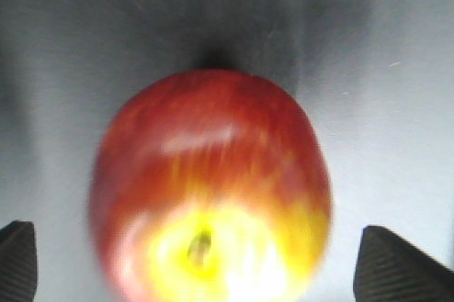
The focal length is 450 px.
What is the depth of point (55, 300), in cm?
21.4
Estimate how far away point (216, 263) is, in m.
0.11
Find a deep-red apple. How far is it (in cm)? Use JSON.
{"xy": [210, 196], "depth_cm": 11.0}
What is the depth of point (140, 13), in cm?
17.6
